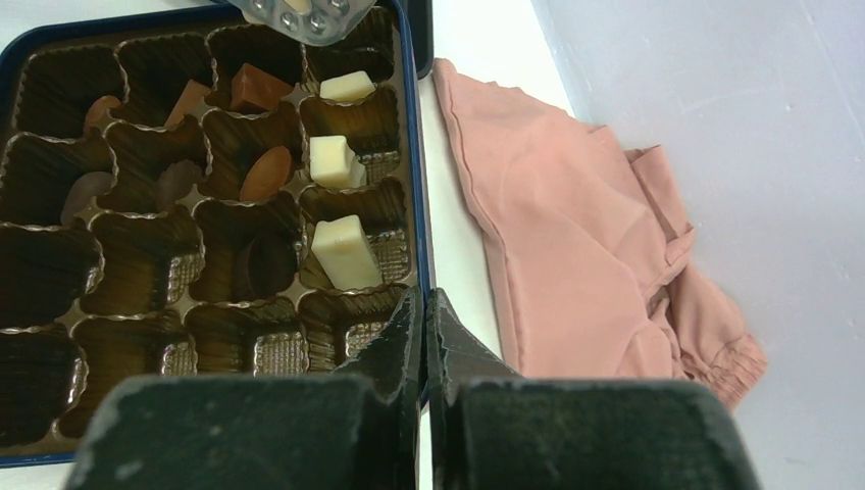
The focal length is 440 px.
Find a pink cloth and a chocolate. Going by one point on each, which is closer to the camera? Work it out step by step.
Pink cloth: at (611, 310), depth: about 42.4 cm
Chocolate: at (259, 89), depth: about 20.2 cm
Depths: 20.2 < 42.4
Answer: chocolate
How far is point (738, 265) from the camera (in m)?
0.499
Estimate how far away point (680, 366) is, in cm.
47.8
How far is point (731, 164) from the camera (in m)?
0.486
